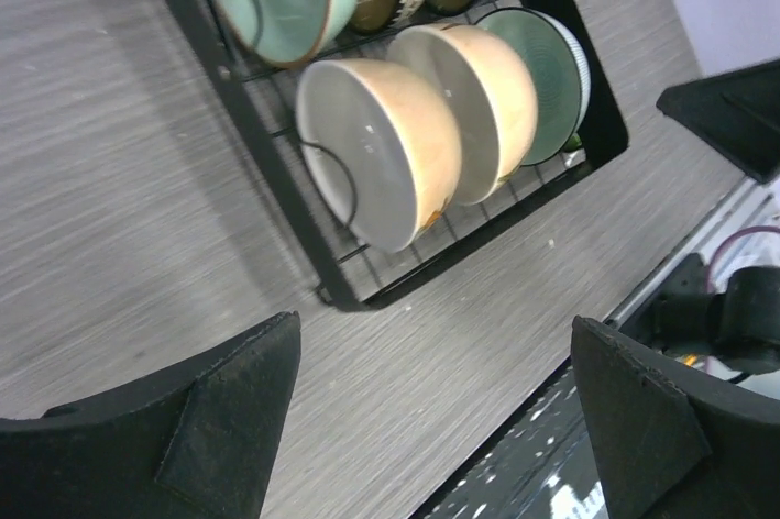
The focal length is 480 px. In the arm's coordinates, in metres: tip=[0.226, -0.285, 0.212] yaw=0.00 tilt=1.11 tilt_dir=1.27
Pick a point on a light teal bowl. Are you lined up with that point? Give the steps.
Light teal bowl: at (540, 39)
Spot straight below the gripper: (289, 334)
Error right in the image ~ 0.130 m
Error up in the image ~ 0.196 m
Image right, in the arm's axes = (cos(yaw), sin(yaw)) = (cos(0.00), sin(0.00)) = (1.000, 0.000)
Image up, in the arm's axes = (-sin(yaw), cos(yaw)) = (0.000, 1.000)
Move = error right * image right + error up * image up = 0.130 * (1.000, 0.000) + 0.196 * (0.000, 1.000) = (0.130, 0.196) m
New position = tip + move = (0.226, -0.285) + (0.130, 0.196) = (0.356, -0.089) m
Length of the move = sqrt(0.130**2 + 0.196**2) = 0.235 m
Lined up (within 0.02 m)? 0.235 >= 0.02, so no
